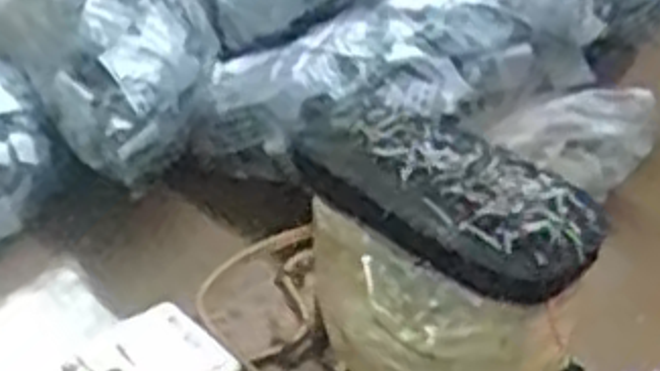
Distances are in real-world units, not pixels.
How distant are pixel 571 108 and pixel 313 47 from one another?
0.117m

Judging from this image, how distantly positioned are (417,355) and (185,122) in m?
0.214

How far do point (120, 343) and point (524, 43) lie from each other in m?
0.230

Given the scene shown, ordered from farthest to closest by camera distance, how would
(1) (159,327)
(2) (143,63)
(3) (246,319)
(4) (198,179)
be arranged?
(4) (198,179) → (2) (143,63) → (3) (246,319) → (1) (159,327)

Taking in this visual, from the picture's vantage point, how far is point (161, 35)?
1.746 feet

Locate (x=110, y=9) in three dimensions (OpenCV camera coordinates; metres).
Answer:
(-0.094, -0.076, 0.527)

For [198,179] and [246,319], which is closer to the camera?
[246,319]

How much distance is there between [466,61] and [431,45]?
1.7cm

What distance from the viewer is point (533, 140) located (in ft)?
1.777

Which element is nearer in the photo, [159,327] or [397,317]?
[397,317]

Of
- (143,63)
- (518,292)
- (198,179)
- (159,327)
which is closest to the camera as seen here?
(518,292)

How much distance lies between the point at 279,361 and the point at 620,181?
0.668ft

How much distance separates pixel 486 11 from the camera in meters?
0.526

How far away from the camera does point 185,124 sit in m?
0.545

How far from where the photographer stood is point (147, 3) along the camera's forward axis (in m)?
0.535

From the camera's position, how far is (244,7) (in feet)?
1.927

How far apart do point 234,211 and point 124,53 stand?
0.309 ft

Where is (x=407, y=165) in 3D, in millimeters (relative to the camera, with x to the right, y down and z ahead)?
(24, -6, 373)

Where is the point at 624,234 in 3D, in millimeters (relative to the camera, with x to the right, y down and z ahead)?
(136, 23, 555)

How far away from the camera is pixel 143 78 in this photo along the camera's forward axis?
0.521m

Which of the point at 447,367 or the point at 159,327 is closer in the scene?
the point at 447,367

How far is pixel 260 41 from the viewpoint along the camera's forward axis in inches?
23.83

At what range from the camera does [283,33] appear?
585 mm
